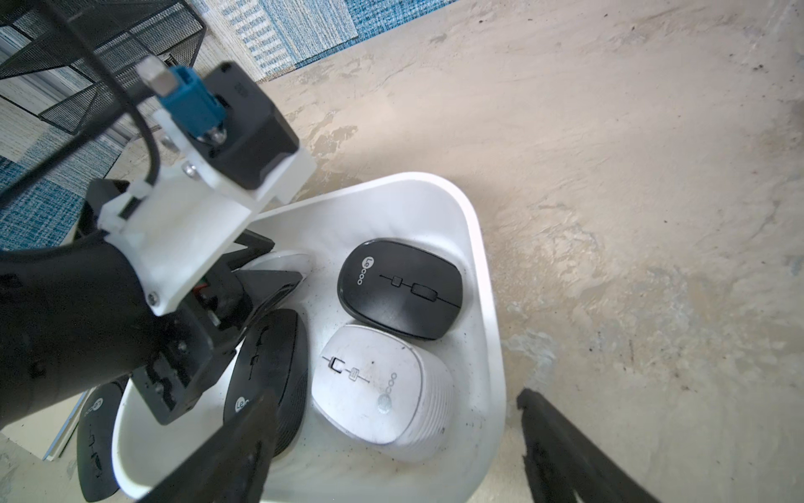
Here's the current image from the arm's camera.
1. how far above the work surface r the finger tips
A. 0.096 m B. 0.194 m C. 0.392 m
A
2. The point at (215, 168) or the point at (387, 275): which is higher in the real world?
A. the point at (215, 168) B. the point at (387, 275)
A
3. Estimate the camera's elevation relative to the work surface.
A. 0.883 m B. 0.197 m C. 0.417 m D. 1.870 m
B
